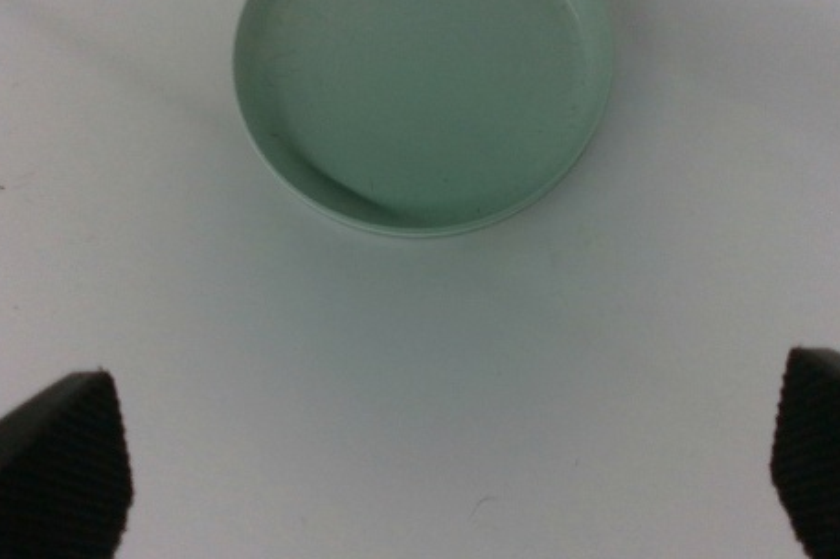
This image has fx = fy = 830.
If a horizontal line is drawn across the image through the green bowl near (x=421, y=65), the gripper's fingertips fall below it.
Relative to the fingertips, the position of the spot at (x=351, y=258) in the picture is higher.
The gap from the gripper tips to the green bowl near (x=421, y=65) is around 13.0 inches.
